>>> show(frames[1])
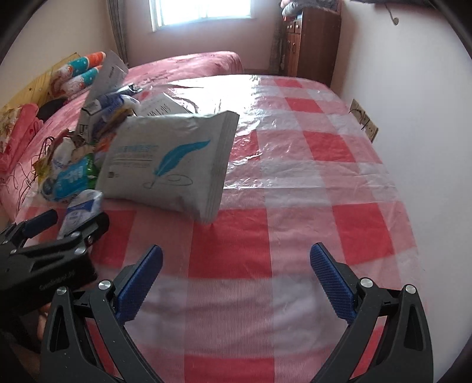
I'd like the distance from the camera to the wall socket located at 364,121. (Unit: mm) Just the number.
771
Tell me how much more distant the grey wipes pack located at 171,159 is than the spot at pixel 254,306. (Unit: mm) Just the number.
27
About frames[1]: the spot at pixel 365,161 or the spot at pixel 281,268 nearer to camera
spot at pixel 281,268
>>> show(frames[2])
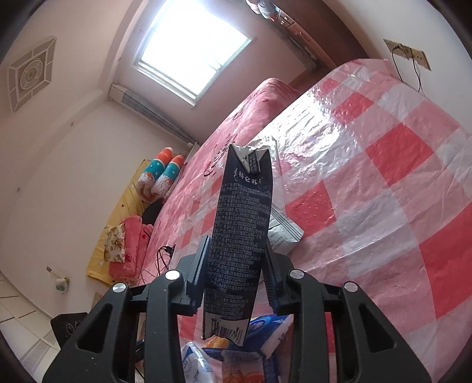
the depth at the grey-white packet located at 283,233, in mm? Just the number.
178
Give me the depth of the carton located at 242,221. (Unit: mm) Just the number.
104
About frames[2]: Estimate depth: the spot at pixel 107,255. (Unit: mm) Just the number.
1443
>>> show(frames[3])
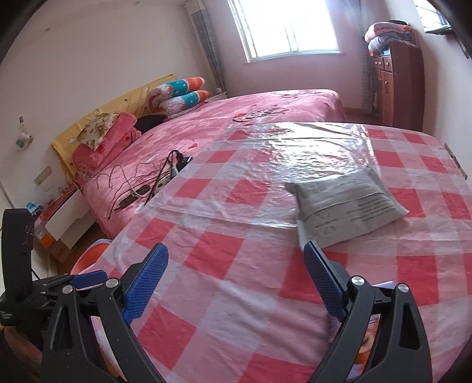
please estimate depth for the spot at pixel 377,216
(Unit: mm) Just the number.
154
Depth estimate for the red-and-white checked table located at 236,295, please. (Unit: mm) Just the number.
151
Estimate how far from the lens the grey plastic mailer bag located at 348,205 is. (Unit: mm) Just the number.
165
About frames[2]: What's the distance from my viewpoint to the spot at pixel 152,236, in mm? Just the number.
1681
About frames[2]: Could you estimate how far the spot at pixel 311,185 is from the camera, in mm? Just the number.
195
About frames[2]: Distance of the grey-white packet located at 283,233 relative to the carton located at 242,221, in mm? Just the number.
89
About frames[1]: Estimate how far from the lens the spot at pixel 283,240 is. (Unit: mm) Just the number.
120
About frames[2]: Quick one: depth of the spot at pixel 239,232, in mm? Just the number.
103
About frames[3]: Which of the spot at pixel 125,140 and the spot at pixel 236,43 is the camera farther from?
spot at pixel 236,43
